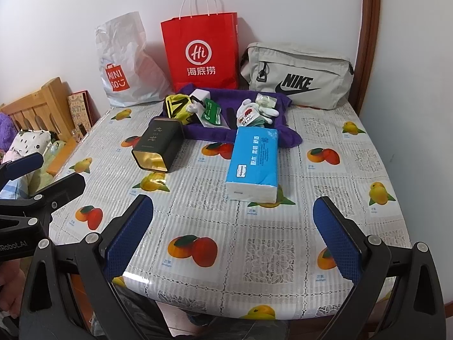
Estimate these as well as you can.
When you look at this photo, can you tell me which of the two, the purple cloth seen at [245, 115] or the tissue pack seen at [253, 164], is positioned farther away from the camera that took it?
A) the purple cloth B) the tissue pack
=> A) the purple cloth
Measure longest side of the tea tin seen at [159, 146].
A) 1.6 cm B) 13.5 cm C) 6.7 cm D) 3.3 cm
=> B) 13.5 cm
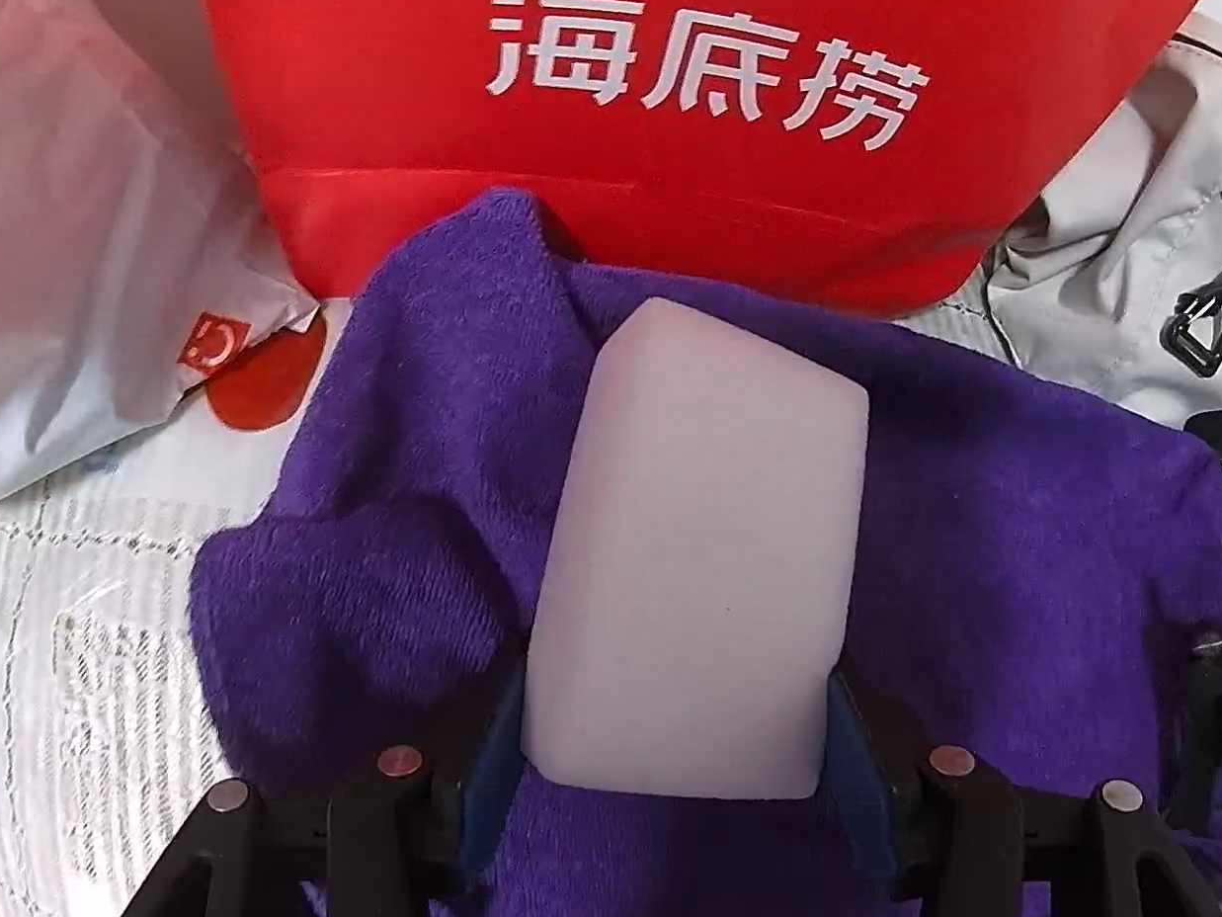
When you look at this photo, can you tell me which of the two, the purple towel seen at [979, 515] or the red Haidilao bag seen at [683, 1], is positioned farther away from the camera that took it?
A) the purple towel B) the red Haidilao bag
=> A) the purple towel
